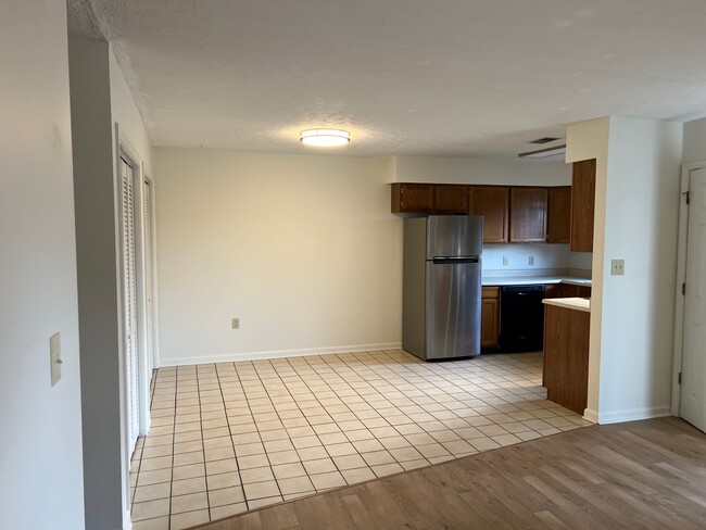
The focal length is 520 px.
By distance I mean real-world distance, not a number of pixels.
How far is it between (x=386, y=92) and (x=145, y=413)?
2.62 m

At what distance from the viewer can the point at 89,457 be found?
7.54ft

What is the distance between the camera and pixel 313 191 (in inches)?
223

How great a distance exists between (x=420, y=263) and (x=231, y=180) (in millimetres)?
2177

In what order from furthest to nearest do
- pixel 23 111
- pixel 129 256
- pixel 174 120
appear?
pixel 174 120 → pixel 129 256 → pixel 23 111

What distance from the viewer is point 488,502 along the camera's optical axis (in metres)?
2.71

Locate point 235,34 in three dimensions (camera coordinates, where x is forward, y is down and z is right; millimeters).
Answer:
(2143, -952, -486)

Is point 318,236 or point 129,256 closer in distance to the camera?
point 129,256

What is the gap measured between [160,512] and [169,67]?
87.5 inches

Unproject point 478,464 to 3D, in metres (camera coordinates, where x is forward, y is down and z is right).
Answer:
(3.13, 1.20, 0.76)

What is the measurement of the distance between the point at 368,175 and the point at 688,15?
4.08 metres

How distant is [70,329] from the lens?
144cm

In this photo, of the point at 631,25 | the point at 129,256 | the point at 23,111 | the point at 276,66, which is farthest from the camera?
the point at 129,256

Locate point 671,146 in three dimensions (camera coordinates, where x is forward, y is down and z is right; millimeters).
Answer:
(3871, -886, 2375)

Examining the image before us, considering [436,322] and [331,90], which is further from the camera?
[436,322]

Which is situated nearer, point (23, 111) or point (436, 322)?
point (23, 111)

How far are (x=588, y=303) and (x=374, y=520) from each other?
253 cm

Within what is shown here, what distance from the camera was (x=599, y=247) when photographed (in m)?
3.78

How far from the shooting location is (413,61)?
96.7 inches

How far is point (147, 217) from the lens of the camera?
4465 mm

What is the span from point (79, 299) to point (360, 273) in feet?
12.8

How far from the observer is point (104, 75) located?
2.21 metres

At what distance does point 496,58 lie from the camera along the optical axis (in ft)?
7.89
